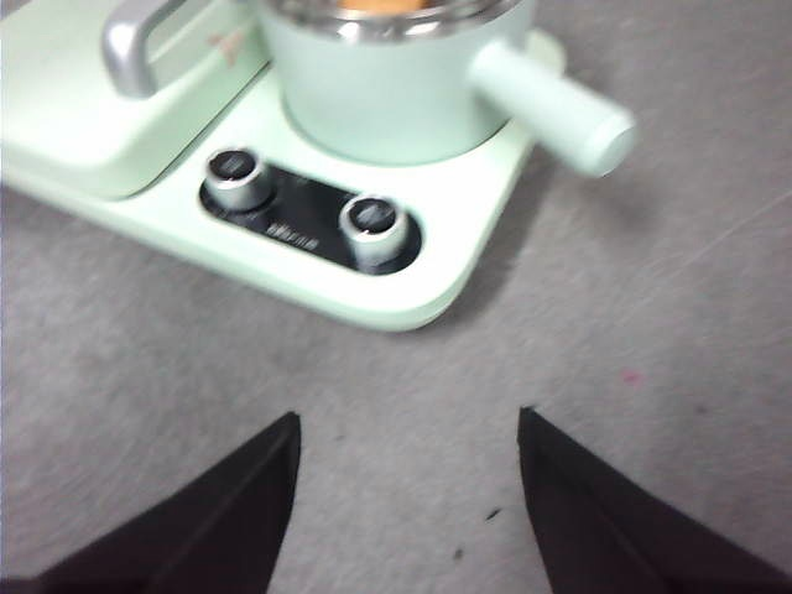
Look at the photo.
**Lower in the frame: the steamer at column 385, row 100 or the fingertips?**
In the frame, the fingertips appear lower than the steamer at column 385, row 100.

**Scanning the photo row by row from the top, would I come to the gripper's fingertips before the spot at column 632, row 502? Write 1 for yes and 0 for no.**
1.

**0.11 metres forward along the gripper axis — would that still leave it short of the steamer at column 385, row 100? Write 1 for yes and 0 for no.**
1

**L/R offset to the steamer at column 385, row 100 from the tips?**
It comes to 0.4 inches left.

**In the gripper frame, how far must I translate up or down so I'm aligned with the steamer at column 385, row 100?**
Shift 2.4 inches up.

